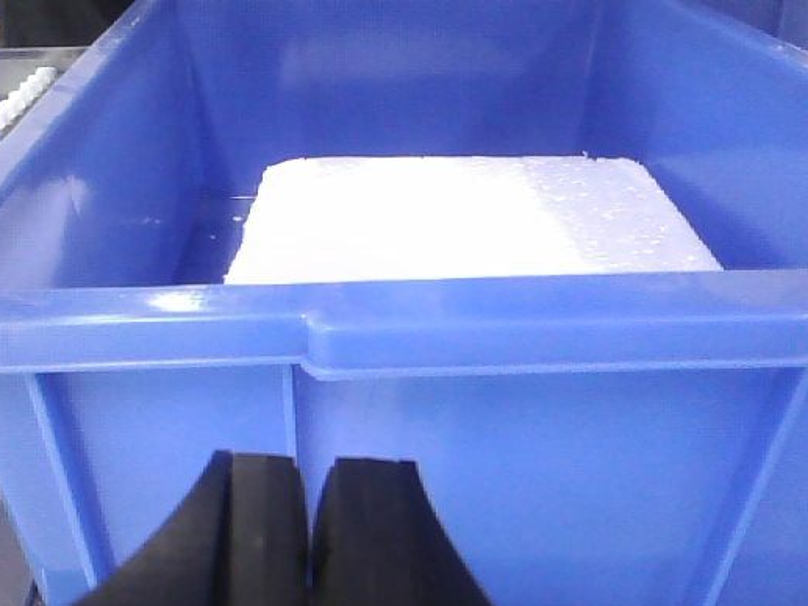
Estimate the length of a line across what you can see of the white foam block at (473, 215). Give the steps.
Actual size ≈ 24.5 cm
Endpoints: (245, 222), (677, 209)
Size in pixels = √((677 − 245)² + (222 − 209)²) = 432 px
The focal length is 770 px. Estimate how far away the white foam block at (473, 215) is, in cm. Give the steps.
Distance = focal length × actual size / size in pixels = 770 × 24.5 / 432 = 43.7 cm
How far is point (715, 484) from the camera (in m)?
0.233
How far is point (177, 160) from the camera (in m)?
0.540
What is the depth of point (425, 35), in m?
0.574
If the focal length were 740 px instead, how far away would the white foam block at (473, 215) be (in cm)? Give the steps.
Distance = focal length × actual size / size in pixels = 740 × 24.5 / 432 = 42.0 cm
